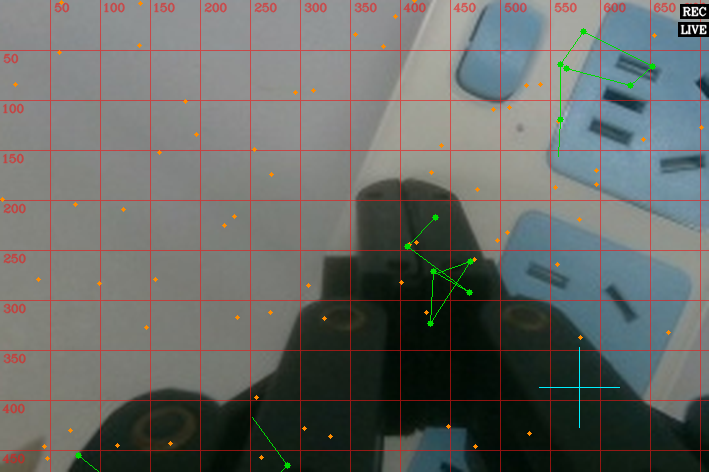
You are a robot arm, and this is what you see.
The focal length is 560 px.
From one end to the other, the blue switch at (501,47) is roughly 0.8 inches.
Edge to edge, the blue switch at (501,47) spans 0.5 inches.
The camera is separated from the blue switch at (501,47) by 4.2 inches.
